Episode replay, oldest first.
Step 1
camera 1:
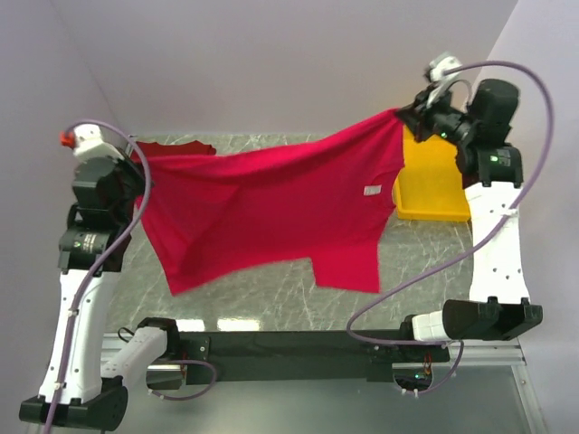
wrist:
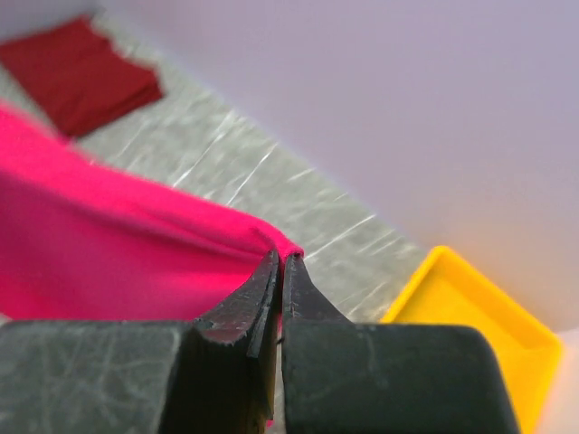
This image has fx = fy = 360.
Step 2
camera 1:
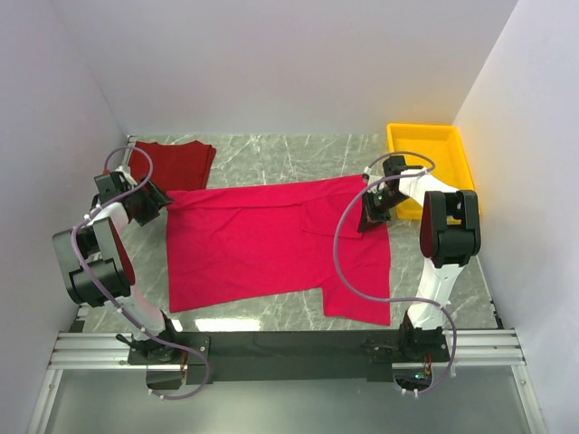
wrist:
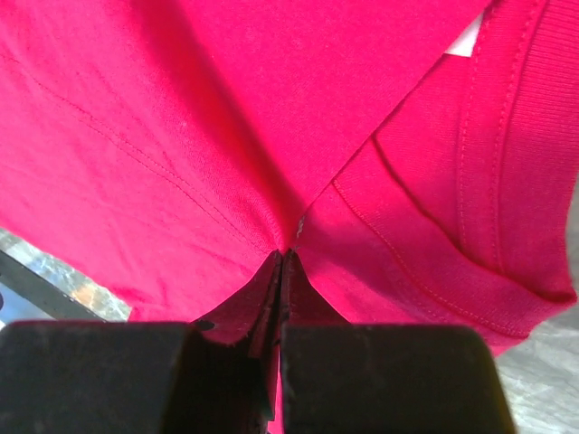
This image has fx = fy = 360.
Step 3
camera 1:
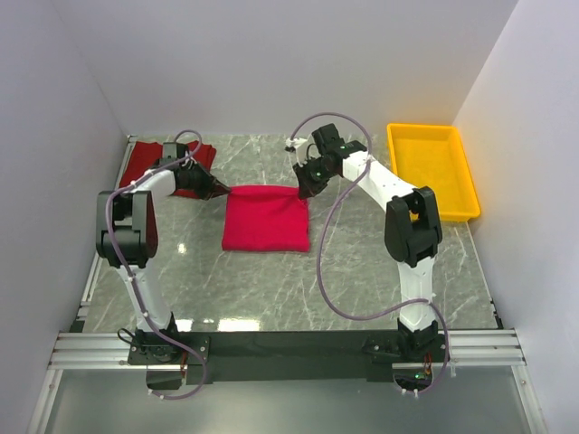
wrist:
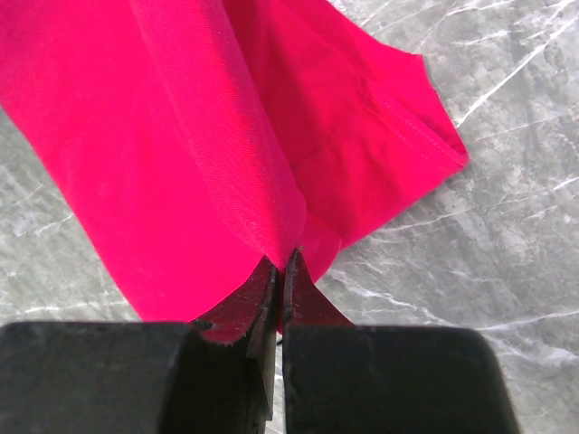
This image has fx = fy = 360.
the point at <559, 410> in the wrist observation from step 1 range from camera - 49 cm
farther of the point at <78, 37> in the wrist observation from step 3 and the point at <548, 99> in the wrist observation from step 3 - The point at <78, 37> in the wrist observation from step 3
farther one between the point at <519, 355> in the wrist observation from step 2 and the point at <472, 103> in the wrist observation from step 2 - The point at <519, 355> in the wrist observation from step 2
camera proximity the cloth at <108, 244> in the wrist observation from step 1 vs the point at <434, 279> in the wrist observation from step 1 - The cloth at <108, 244> in the wrist observation from step 1
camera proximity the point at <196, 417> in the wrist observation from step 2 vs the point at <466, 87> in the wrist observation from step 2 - The point at <196, 417> in the wrist observation from step 2
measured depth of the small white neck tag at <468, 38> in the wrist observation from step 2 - 8 cm
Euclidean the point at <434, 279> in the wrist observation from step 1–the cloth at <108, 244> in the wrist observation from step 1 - 56 cm
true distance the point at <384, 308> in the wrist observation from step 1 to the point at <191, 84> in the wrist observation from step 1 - 60 cm
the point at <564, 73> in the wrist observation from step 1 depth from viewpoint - 36 cm
